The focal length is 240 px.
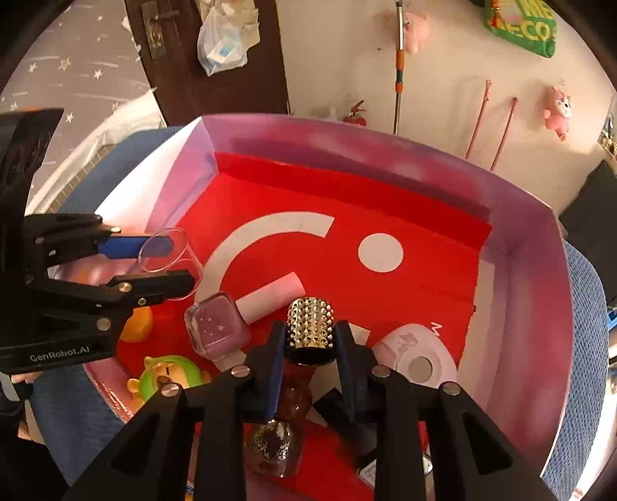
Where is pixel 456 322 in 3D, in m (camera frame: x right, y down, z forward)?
(0.096, 0.036, 0.131)

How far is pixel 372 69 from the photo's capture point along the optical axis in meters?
0.824

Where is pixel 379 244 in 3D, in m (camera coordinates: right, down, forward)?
(0.051, -0.017, 0.166)

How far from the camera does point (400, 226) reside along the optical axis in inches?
6.66

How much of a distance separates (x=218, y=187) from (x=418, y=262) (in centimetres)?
19.3

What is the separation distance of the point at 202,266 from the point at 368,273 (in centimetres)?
12.2

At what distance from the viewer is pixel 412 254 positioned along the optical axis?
158mm

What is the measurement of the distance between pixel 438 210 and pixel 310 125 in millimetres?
112

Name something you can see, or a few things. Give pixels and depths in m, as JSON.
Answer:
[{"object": "studded cap", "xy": [311, 330], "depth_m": 0.103}]

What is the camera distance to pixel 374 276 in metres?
0.156

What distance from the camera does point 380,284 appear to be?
6.01 inches

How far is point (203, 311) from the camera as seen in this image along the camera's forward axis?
132 millimetres

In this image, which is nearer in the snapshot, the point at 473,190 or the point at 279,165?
the point at 473,190

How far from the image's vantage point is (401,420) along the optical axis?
4.8cm

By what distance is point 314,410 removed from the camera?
0.388 ft

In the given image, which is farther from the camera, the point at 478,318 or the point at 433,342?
the point at 478,318

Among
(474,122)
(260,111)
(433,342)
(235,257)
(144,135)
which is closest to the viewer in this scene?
(433,342)

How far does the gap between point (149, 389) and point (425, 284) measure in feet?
0.596
